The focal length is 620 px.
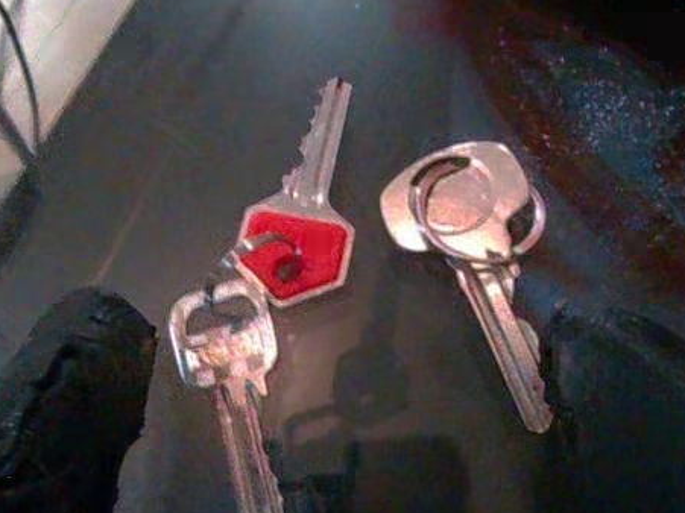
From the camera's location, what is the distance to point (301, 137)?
0.496 ft

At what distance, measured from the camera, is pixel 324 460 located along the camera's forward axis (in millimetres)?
122

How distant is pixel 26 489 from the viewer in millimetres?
61

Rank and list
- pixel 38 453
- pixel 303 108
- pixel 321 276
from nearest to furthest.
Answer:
pixel 38 453
pixel 321 276
pixel 303 108

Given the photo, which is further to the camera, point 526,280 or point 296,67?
point 296,67

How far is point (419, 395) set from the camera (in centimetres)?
12.4

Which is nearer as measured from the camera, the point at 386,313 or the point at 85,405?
the point at 85,405

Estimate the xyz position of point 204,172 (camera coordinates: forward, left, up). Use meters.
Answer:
(0.155, 0.035, 0.021)

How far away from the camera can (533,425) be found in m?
0.116

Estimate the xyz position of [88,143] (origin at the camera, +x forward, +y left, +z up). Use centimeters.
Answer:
(16.7, 7.1, 3.1)

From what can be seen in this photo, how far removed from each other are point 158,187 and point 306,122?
41 millimetres

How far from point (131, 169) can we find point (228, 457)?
87mm

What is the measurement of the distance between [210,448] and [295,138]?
0.077m

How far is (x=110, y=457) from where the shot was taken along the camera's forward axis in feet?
0.255

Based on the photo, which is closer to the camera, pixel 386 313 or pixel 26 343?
pixel 26 343

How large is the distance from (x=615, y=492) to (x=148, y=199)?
121 millimetres

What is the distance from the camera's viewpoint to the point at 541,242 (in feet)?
0.435

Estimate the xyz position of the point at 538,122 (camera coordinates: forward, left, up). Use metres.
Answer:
(0.147, -0.045, 0.031)

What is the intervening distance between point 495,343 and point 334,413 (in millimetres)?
35

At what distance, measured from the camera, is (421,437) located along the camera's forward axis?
0.121m

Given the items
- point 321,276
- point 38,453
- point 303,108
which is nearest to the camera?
point 38,453

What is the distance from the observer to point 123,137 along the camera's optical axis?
165 millimetres

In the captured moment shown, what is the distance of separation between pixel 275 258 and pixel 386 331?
1.14 inches
